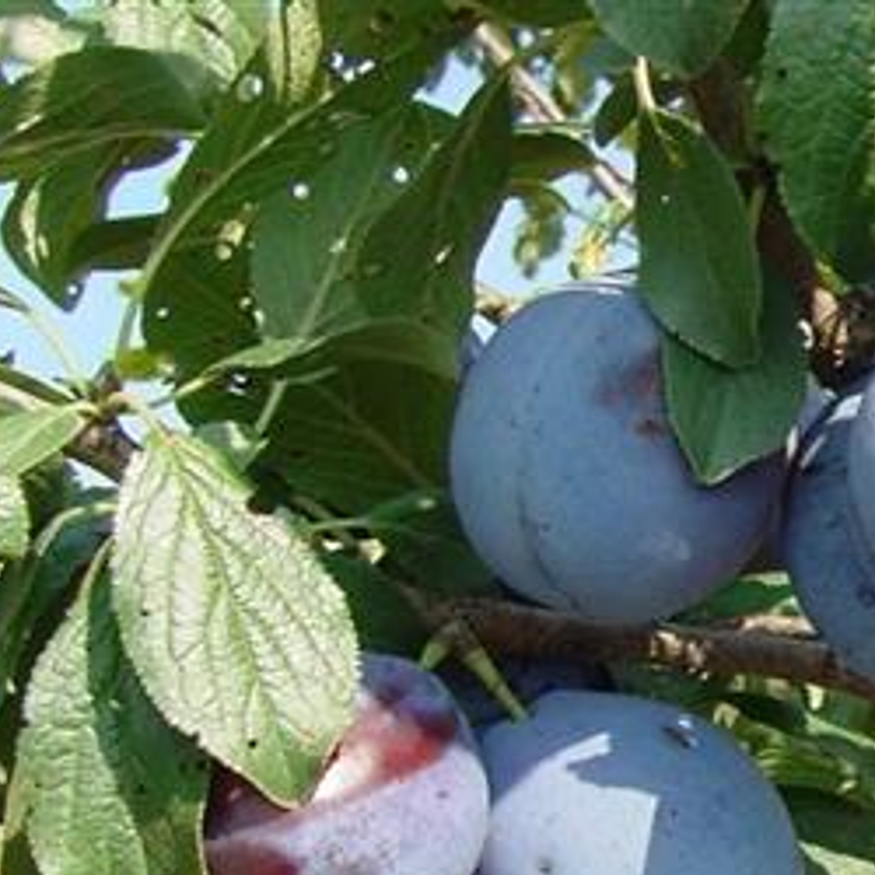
Input: What does the green leaf seen at (229, 617) measure across? Tell me briefly.
Output: I'd put it at 1.1 inches.
Input: How much distance separates the camera from the green leaf seen at (229, 617)? Tell me briefly.
Output: Roughly 17.5 inches.
